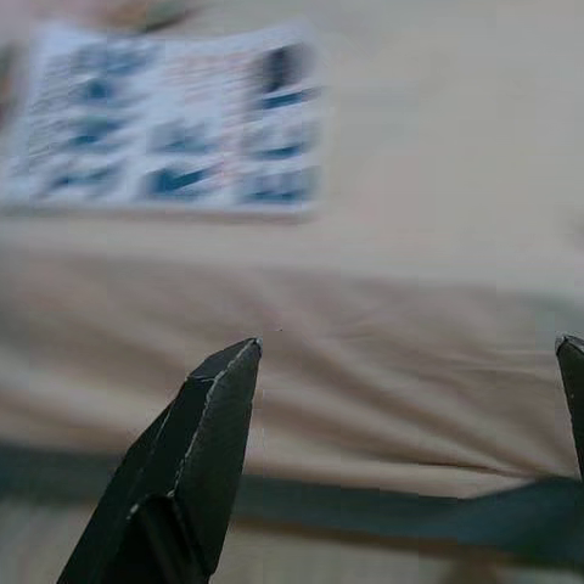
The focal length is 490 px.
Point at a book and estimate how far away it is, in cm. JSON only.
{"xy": [159, 122], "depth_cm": 31.6}
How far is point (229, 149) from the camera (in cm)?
30.9
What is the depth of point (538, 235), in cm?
30.4
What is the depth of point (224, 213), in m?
0.290
